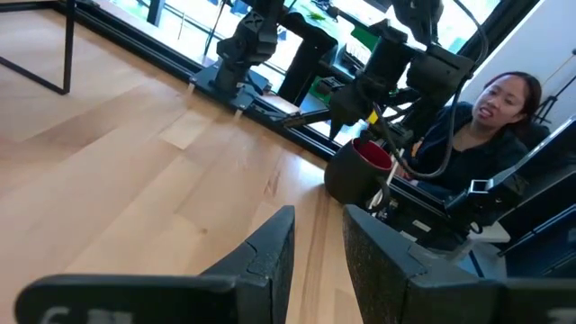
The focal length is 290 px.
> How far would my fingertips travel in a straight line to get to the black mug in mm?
407 millimeters
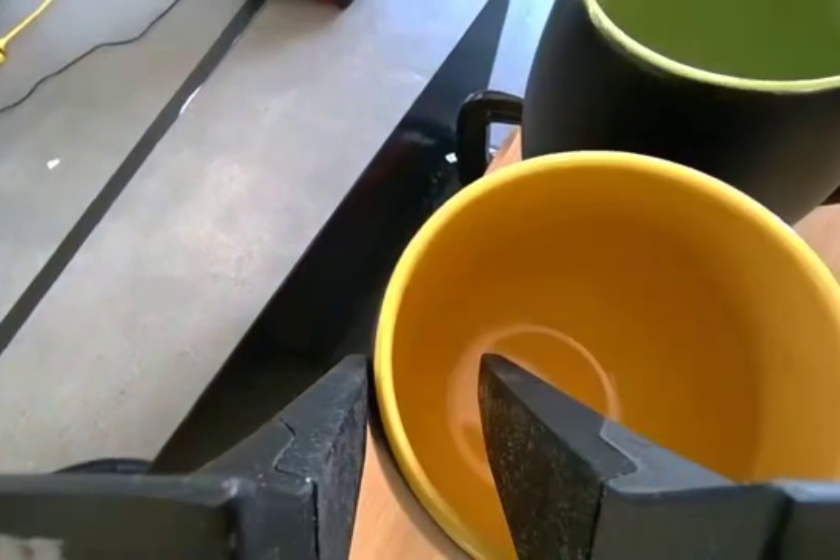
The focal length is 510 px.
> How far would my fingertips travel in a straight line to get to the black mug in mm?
100 millimeters
